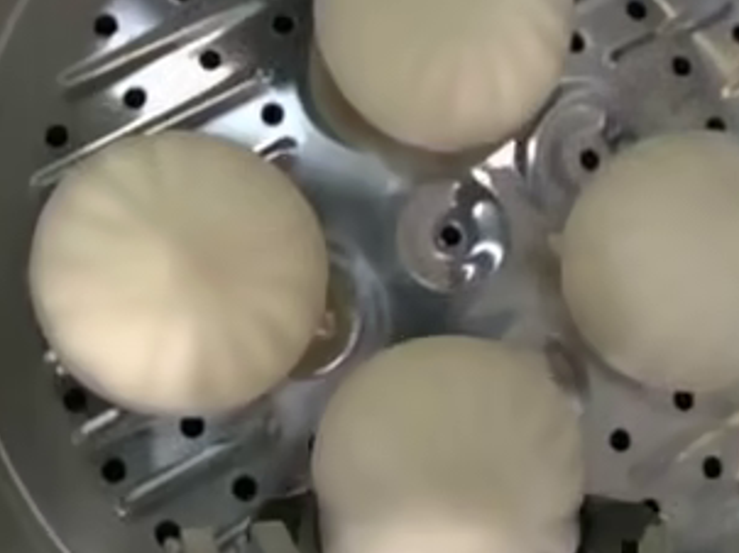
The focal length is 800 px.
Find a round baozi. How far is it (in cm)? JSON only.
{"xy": [449, 463], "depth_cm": 22.3}
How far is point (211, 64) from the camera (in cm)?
24.1
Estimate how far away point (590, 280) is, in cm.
22.5
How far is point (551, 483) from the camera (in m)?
0.224
